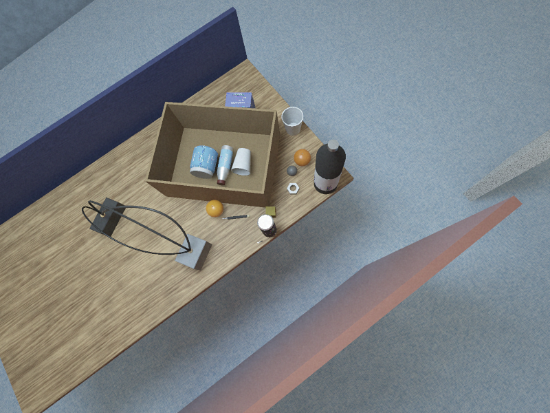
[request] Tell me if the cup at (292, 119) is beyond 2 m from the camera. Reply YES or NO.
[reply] NO.
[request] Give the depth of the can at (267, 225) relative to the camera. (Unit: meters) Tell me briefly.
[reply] I'd say 1.00 m.
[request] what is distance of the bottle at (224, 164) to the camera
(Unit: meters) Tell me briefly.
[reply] I'd estimate 1.17 m.
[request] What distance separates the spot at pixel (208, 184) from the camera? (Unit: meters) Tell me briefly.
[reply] 1.20 m from the camera.
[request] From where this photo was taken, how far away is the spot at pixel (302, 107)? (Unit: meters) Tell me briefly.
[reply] Its depth is about 2.28 m.
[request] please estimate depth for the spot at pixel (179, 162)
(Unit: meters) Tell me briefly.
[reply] Estimated at 1.23 m.
